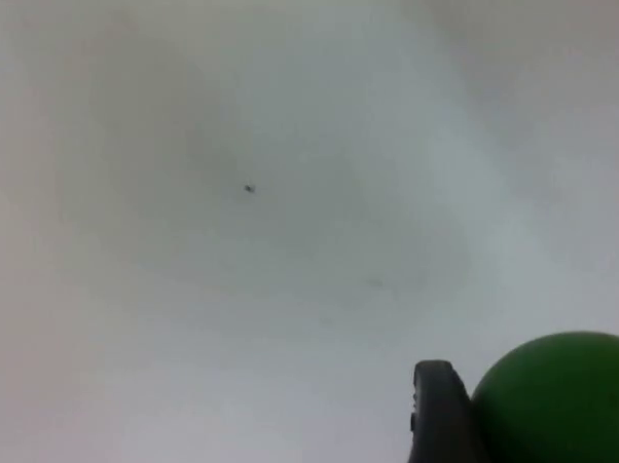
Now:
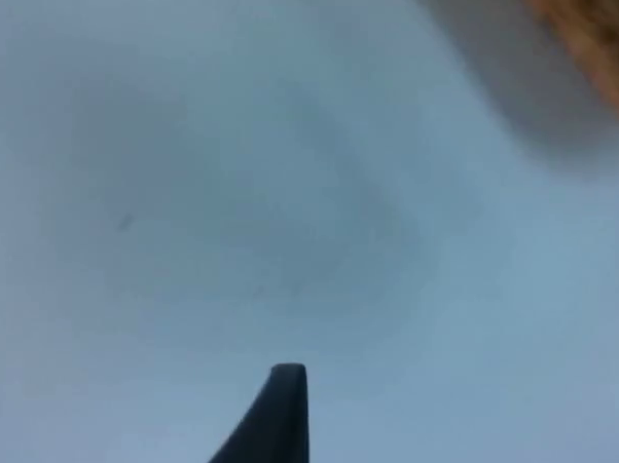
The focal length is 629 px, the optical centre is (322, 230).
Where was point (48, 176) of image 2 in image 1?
[176, 131]
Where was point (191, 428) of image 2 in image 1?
[297, 414]
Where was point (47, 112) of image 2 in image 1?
[181, 62]
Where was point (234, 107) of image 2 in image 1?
[382, 73]
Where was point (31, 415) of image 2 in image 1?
[131, 383]
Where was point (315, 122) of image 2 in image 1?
[467, 97]
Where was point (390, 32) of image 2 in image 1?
[563, 3]
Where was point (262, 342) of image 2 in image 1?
[382, 330]
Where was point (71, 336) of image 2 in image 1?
[182, 303]
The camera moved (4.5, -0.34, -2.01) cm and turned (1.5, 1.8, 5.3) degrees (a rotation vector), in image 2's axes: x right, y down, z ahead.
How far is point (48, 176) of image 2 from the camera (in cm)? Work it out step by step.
Match in image 1: (176, 131)
Lens distortion: small
With the camera's turn undone = (176, 131) rotated by (-1.5, -1.8, -5.3) degrees = (148, 162)
Parallax in x = 148 - 48 = 100 px
Pixels from centre = 148 - 322 = -174 px
Depth = (focal length · move right - pixels from centre · move ahead) / parallax = (629 · 4.5 - (-174) · (-2.01)) / 100 = (2830.5 - 349.74) / 100 = 2480.76 / 100 = 24.8 cm
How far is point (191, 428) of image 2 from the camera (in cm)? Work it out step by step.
Match in image 1: (297, 414)
Lens distortion: small
With the camera's turn undone = (297, 414) rotated by (-1.5, -1.8, -5.3) degrees = (295, 435)
Parallax in x = 295 - 191 = 104 px
Pixels from centre = 295 - 322 = -27 px
Depth = (focal length · move right - pixels from centre · move ahead) / parallax = (629 · 4.5 - (-27) · (-2.01)) / 104 = (2830.5 - 54.27) / 104 = 2776.23 / 104 = 26.7 cm
